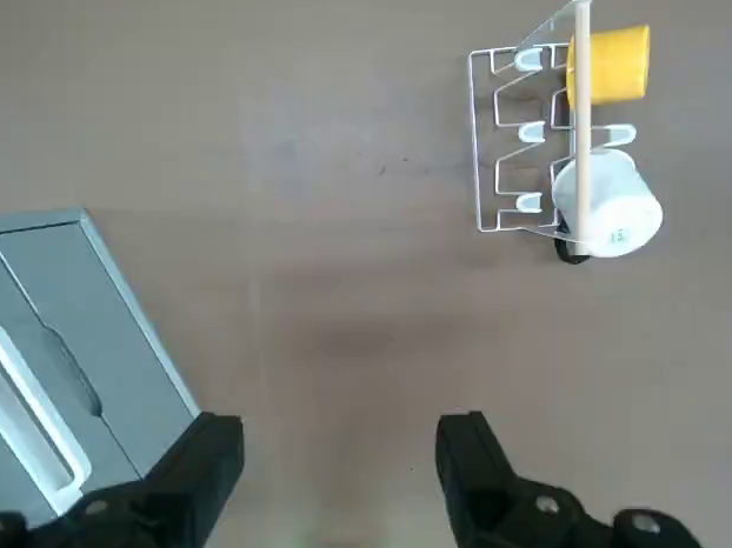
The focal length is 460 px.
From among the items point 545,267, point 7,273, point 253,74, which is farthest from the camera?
point 545,267

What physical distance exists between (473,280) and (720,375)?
0.406 metres

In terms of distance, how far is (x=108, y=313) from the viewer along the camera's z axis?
568 mm

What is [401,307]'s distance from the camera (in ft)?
2.089

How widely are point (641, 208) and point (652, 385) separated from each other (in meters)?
0.347

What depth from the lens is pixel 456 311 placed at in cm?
63.9

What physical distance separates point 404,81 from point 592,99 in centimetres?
22.7

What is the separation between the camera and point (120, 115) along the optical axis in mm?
582

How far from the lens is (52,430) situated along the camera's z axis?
1.250 ft

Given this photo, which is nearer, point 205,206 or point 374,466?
point 205,206

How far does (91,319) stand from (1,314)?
0.116m

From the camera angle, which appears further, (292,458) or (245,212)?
(292,458)

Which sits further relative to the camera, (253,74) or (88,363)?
(253,74)

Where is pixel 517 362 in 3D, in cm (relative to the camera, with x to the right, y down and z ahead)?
(22.0, 12.9, 65.6)

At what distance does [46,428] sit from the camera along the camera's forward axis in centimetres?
38.1

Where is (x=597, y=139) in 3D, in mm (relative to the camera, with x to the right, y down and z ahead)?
(239, -139, 466)

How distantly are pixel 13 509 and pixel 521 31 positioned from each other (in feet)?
2.350

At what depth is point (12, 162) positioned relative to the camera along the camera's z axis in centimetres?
59.1

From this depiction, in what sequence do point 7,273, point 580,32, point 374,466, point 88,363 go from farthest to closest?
point 374,466
point 88,363
point 7,273
point 580,32

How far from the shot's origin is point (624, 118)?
1.935 feet

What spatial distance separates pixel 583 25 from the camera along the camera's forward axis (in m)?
0.411

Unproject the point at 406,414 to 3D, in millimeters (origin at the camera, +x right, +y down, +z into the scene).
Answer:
(60, 208, 669)

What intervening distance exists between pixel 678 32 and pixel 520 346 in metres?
0.453
